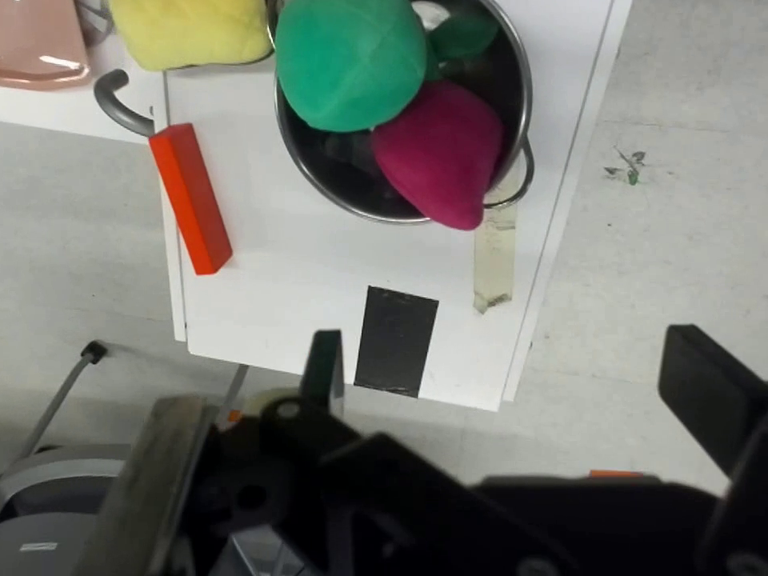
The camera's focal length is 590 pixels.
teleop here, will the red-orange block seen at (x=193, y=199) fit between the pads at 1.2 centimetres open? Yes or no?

No.

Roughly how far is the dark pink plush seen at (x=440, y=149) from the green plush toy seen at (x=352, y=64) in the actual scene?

5.7 centimetres.

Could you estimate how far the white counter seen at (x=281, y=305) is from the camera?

40.9 centimetres.

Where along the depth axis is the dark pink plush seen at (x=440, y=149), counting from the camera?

26.2 centimetres.

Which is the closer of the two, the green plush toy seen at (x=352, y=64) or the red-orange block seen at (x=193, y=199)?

The green plush toy.

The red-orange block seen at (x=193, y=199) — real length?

9.1 centimetres.

